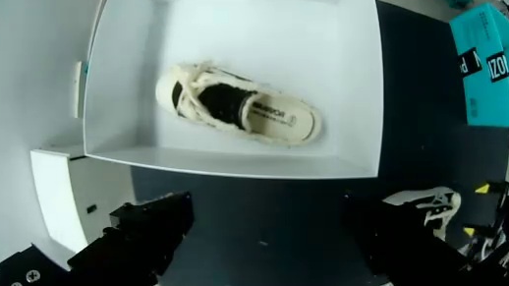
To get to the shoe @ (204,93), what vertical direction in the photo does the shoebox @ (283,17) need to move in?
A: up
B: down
B
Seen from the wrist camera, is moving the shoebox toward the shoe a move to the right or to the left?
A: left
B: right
A
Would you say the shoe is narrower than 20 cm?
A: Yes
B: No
A
